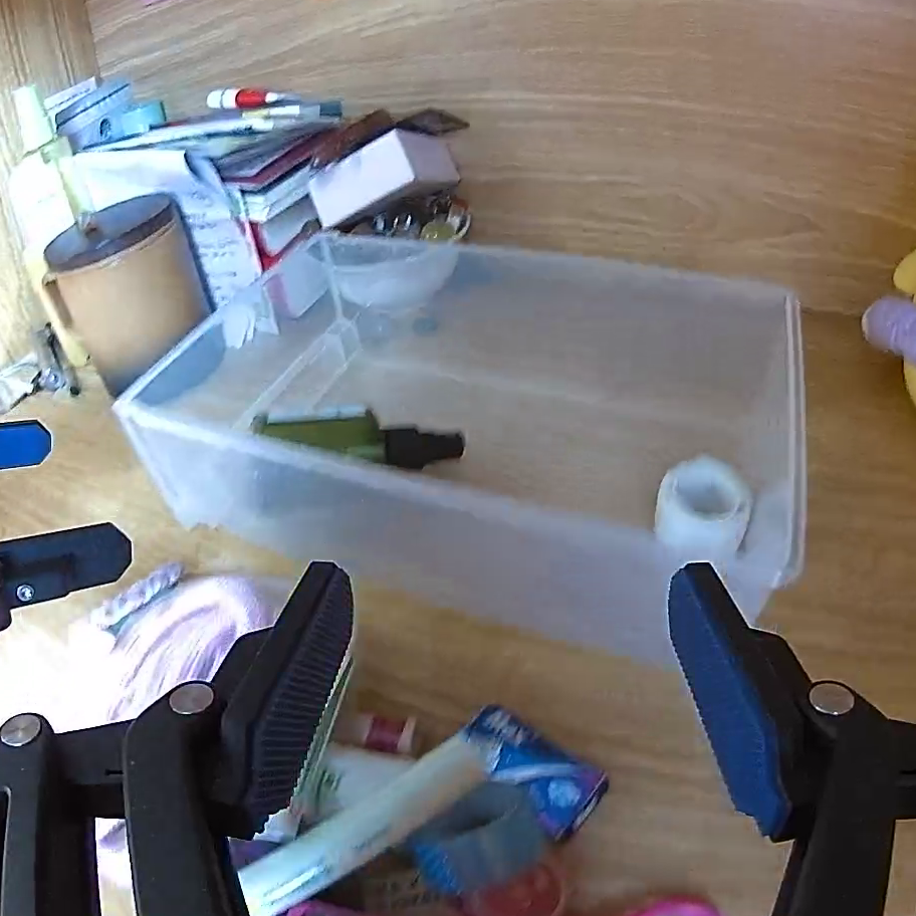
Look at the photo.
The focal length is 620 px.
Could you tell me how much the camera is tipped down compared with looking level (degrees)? 43 deg
